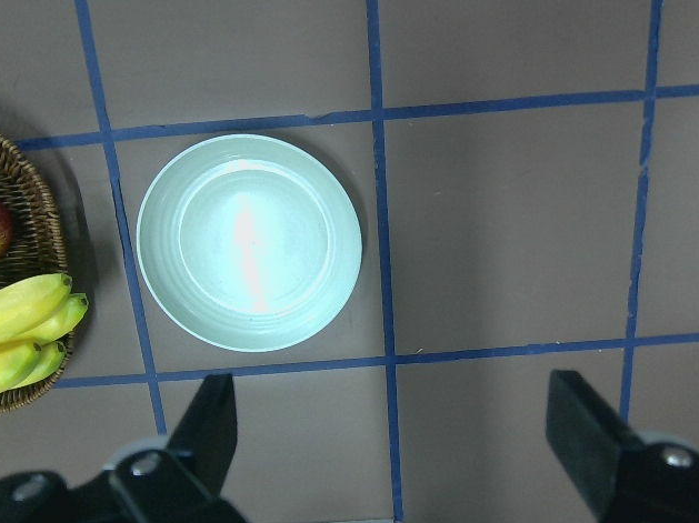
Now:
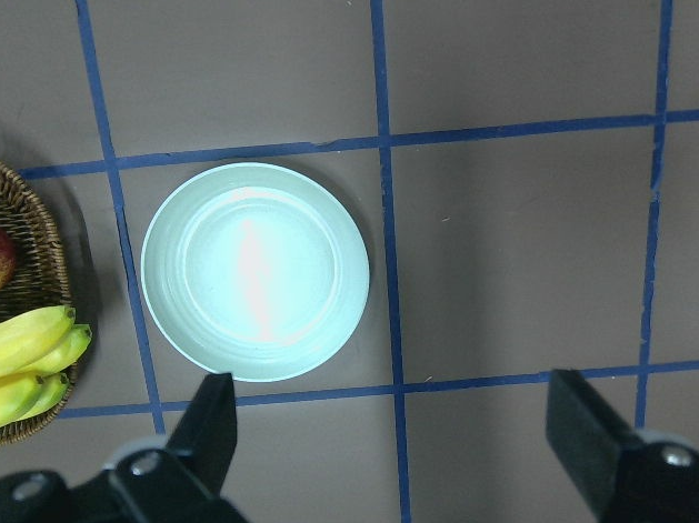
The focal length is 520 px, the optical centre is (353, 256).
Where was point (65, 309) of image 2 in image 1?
[61, 276]
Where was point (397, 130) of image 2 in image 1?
[390, 104]
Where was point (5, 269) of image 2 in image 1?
[1, 238]
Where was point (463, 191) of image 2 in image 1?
[455, 165]
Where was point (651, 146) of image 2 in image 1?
[641, 121]
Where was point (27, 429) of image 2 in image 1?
[25, 397]
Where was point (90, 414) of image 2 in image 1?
[87, 384]
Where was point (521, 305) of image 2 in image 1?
[511, 279]
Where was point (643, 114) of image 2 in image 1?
[634, 90]
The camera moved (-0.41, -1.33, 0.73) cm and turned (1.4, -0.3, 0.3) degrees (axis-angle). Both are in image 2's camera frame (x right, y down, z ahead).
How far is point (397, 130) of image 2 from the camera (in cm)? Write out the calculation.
In image 1: (390, 104)
Lens distortion: small
Without the rotation = (390, 104) rotated by (-1.4, 0.3, -0.3) degrees = (392, 117)
Disparity in y = 117 - 130 = -13 px
Pixels from centre = 117 - 256 = -139 px
Depth = (focal length × move down - pixels from centre × move ahead) / disparity = (520 × (-1.33) - (-139) × 0.73) / (-13) = (-691.6 - (-101.47)) / (-13) = -590.13 / (-13) = 45.4 cm
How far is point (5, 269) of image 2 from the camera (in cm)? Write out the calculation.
In image 1: (1, 238)
Lens distortion: small
Without the rotation = (1, 238) rotated by (-1.4, 0.3, -0.3) degrees = (5, 253)
Disparity in y = 253 - 269 = -16 px
Pixels from centre = 253 - 256 = -3 px
Depth = (focal length × move down - pixels from centre × move ahead) / disparity = (520 × (-1.33) - (-3) × 0.73) / (-16) = (-691.6 - (-2.19)) / (-16) = -689.41 / (-16) = 43.1 cm
